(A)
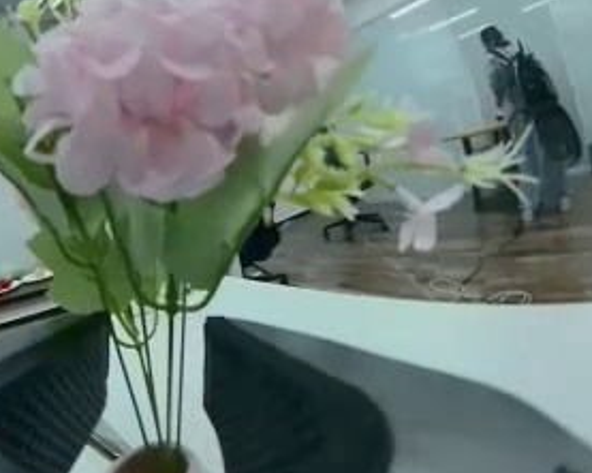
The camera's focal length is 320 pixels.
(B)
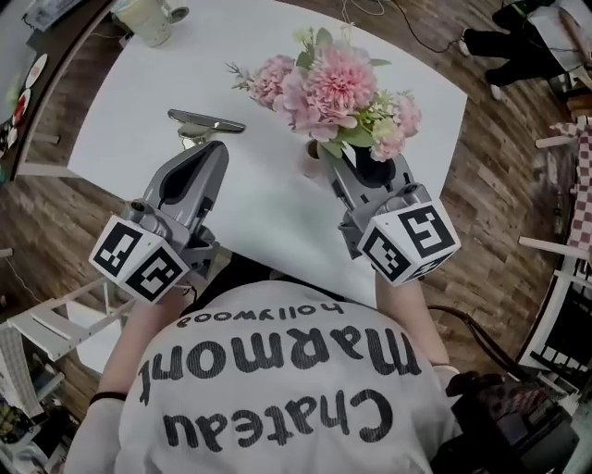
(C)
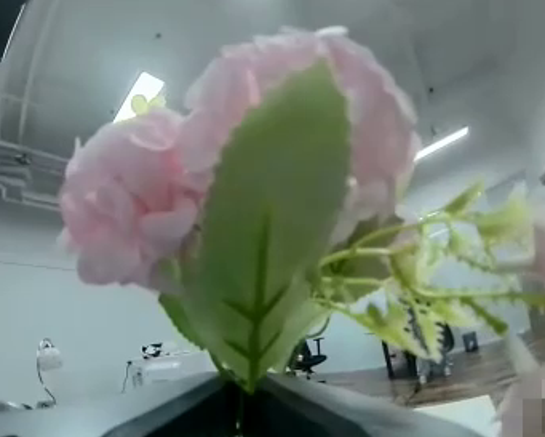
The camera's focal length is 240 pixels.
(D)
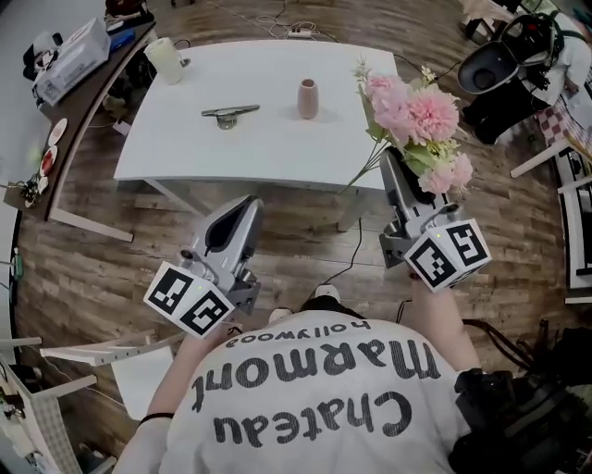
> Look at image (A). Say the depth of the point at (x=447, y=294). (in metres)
Depth: 2.2 metres.
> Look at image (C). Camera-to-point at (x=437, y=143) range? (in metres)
About 3.2 metres from the camera.
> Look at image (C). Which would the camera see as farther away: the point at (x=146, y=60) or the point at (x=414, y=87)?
I think the point at (x=414, y=87).
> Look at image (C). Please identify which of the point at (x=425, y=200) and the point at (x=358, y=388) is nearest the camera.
The point at (x=358, y=388) sits closer.
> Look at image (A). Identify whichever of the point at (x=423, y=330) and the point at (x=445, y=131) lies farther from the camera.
The point at (x=445, y=131) is further away.
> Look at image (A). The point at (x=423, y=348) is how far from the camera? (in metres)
0.5 metres, roughly.
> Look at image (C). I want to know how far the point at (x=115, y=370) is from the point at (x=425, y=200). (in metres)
Somewhere around 5.6 metres.
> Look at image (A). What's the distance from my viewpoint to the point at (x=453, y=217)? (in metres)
The camera is 3.4 metres from the point at (x=453, y=217).
